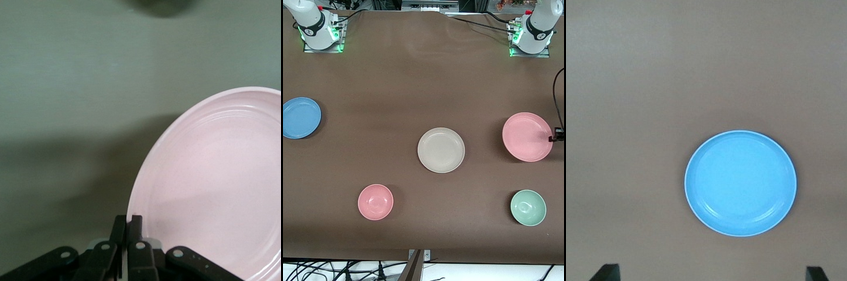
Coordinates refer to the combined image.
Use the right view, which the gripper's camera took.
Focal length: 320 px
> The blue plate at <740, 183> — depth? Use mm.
575
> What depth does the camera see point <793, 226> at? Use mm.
584
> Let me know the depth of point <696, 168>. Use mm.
576
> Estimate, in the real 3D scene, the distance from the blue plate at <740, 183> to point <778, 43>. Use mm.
252
